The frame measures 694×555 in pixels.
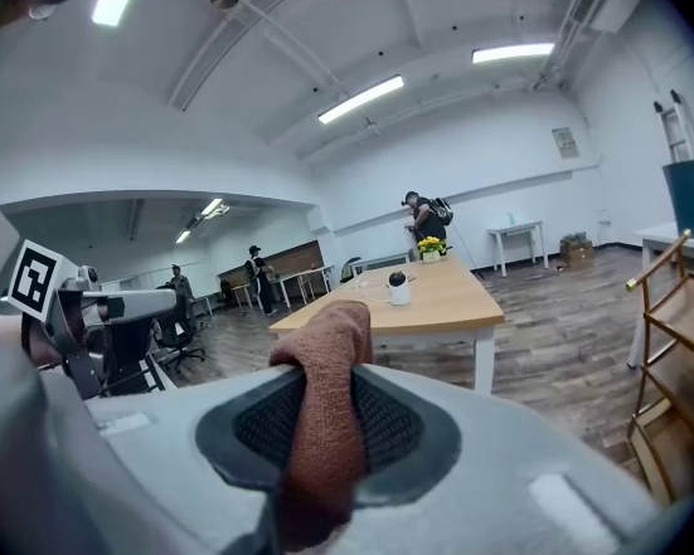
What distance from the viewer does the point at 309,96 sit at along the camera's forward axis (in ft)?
6.791

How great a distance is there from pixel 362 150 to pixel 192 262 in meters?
6.257

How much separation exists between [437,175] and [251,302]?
5793 mm

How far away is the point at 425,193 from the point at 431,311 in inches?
130.17

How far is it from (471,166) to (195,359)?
5.401 m

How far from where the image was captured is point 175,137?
141.1 cm

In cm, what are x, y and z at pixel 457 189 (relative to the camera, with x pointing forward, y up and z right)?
(290.0, 151.5, 195.8)

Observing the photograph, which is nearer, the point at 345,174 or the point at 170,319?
the point at 170,319

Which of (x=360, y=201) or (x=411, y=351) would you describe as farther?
(x=360, y=201)

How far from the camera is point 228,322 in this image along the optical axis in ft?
13.319

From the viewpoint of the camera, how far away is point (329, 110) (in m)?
1.954

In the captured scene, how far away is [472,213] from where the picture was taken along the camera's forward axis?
2938 millimetres

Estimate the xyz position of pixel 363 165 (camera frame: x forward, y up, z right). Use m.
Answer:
(3.454, 2.240, 0.354)

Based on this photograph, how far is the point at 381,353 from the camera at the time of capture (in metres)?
1.687

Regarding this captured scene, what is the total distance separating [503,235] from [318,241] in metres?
3.658

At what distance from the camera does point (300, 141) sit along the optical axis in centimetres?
309.8

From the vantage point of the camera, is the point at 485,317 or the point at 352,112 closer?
the point at 485,317

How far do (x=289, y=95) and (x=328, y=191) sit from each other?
2094 millimetres

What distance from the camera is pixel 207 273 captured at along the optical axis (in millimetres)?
5720

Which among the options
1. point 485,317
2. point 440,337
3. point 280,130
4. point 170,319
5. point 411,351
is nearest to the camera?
point 485,317

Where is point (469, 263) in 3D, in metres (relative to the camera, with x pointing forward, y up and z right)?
(3.187, 0.237, 2.244)

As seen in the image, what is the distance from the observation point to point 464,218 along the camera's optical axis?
9.948 ft

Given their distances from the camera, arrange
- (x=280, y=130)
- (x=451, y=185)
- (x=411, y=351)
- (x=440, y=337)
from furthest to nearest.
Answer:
(x=451, y=185) > (x=280, y=130) > (x=411, y=351) > (x=440, y=337)
